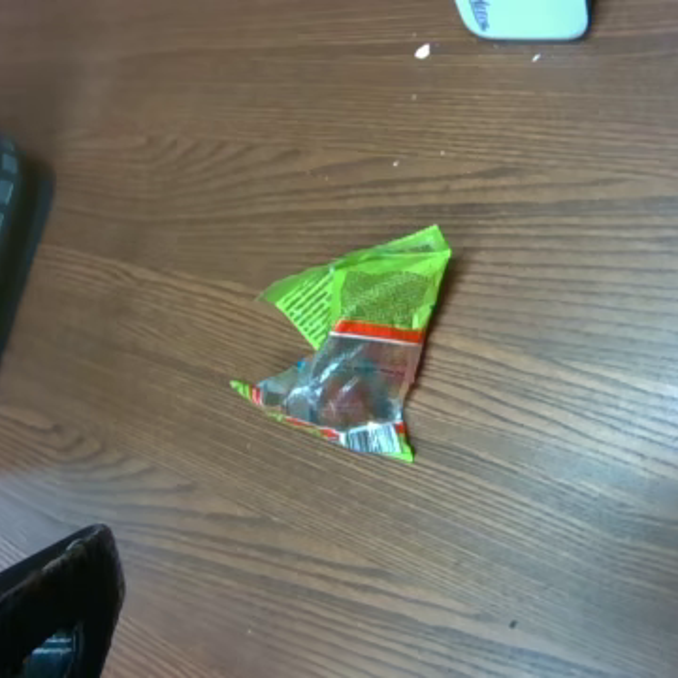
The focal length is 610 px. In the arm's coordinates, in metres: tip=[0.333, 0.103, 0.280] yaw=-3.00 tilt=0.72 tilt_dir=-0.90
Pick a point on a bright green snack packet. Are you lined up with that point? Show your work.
Bright green snack packet: at (356, 302)
Going straight down, the gripper lands at: (613, 476)
Offset right in the picture ≈ -0.147 m
Offset up in the picture ≈ 0.107 m
Picture right, in the arm's axes = (cos(yaw), sin(yaw)) = (cos(-3.00), sin(-3.00)) = (-0.990, -0.141)
Picture up, in the arm's axes = (-sin(yaw), cos(yaw)) = (0.141, -0.990)
Move = offset right × picture right + offset up × picture up = -0.147 × (-0.990, -0.141) + 0.107 × (0.141, -0.990) = (0.161, -0.085) m
New position = tip + move = (0.333, 0.103) + (0.161, -0.085) = (0.494, 0.018) m
Length of the move = √(0.161² + (-0.085)²) = 0.182 m
Lined up (within 0.02 m)? 0.182 ≥ 0.02, so no
